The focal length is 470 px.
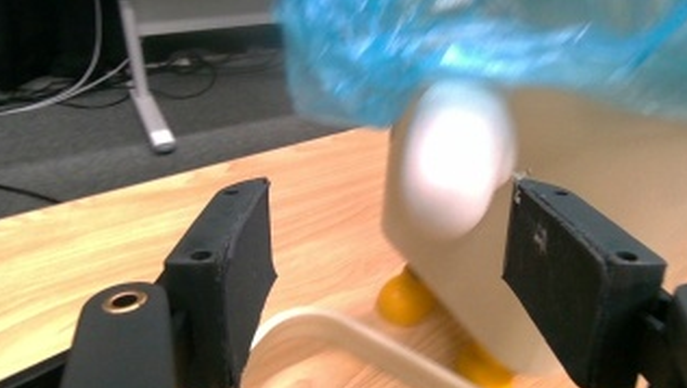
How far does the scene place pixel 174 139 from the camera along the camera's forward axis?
5.134ft

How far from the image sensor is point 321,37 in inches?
6.21

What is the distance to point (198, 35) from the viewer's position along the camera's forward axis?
2030 mm

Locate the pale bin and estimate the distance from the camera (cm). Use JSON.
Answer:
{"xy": [577, 178], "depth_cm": 16.3}

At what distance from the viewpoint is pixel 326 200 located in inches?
16.69

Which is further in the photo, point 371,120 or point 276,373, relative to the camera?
point 276,373

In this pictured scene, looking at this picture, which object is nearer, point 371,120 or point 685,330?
point 685,330

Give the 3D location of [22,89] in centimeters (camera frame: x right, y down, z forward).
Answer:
(-116.6, -37.9, 169.5)

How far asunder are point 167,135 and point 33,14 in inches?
26.63

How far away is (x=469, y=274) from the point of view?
0.758 feet

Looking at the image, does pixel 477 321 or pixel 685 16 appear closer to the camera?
pixel 685 16

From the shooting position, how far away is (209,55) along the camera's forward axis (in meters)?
2.08

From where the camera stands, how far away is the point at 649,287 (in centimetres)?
6.9

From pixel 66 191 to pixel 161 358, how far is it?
147.4 cm

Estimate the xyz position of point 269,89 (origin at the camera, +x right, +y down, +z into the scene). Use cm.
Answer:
(-29.9, -42.2, 190.4)

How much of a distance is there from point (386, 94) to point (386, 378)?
211mm

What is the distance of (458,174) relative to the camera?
128 mm

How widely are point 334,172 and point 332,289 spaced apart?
14.3 cm
